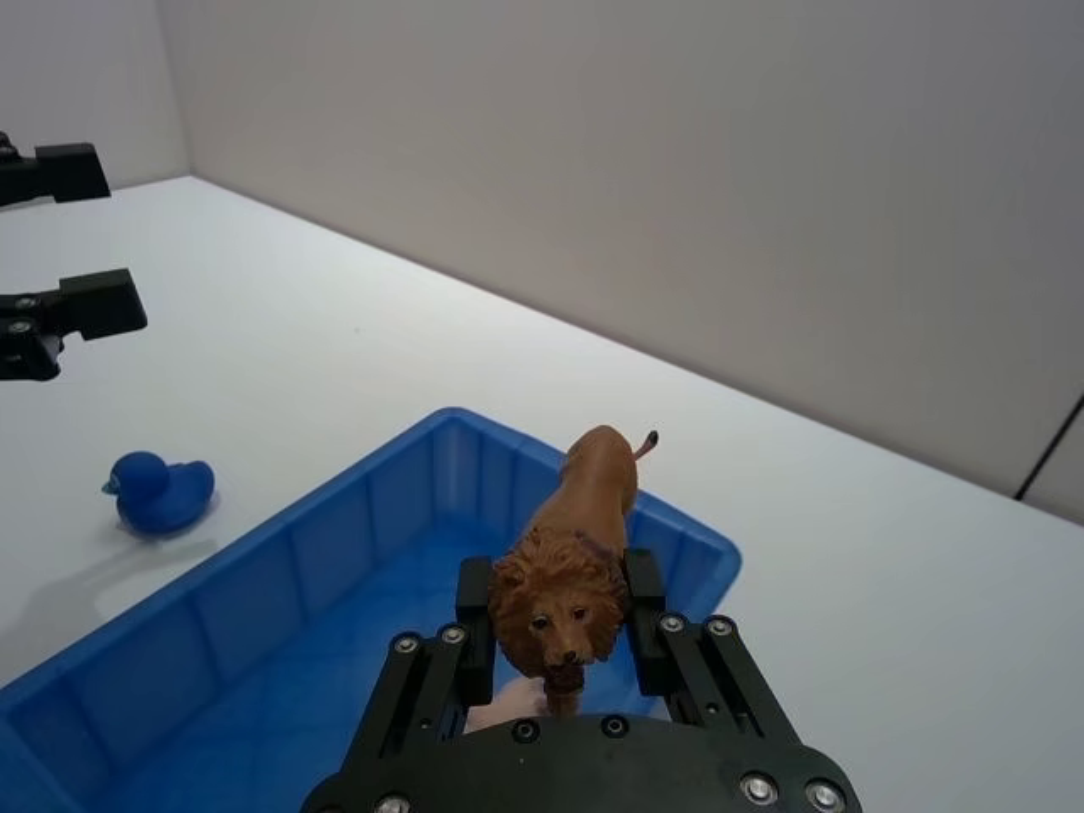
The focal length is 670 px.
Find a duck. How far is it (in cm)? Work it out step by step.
Pixel: (163, 498)
Opposite edges: (150, 533), (163, 460)
Apparent span = √((163 - 150)² + (533 - 460)²) = 74 px
True span ≈ 4.1 cm
Distance = focal length · true span / apparent span = 670 · 4.1 / 74 = 37.1 cm
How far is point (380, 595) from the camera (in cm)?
34.5
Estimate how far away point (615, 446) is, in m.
0.194
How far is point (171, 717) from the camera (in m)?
0.273
